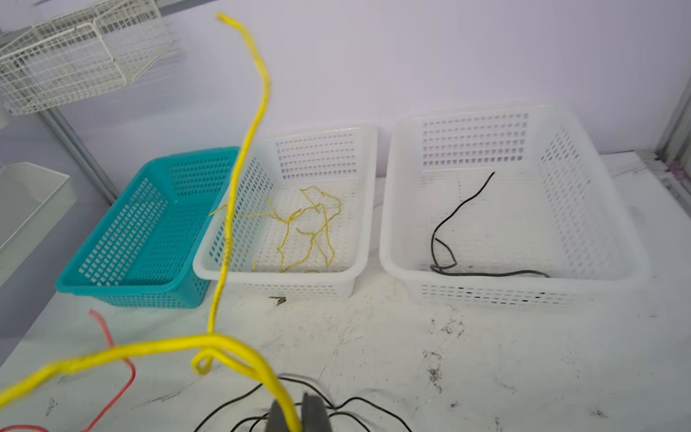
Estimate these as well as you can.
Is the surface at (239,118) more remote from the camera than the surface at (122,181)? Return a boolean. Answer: false
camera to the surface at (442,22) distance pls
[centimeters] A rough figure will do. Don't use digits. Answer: fifty-four centimetres
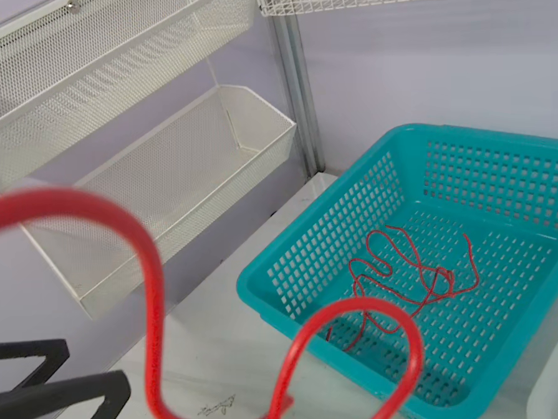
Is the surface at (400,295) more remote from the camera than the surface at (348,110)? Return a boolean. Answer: false
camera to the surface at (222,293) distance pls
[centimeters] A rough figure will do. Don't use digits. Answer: sixty-one centimetres
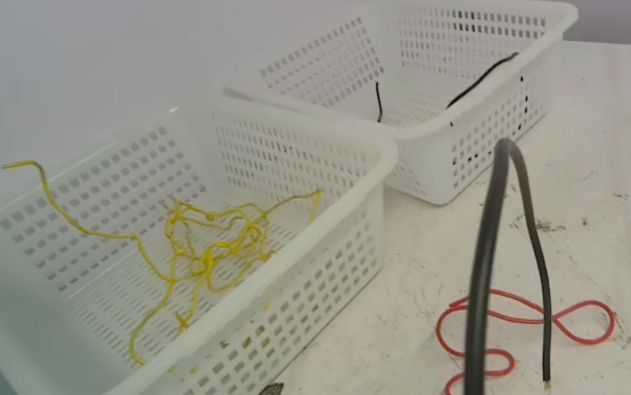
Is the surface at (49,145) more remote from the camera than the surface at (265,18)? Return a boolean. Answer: false
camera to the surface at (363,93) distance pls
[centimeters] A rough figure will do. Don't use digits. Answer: seventy-five centimetres
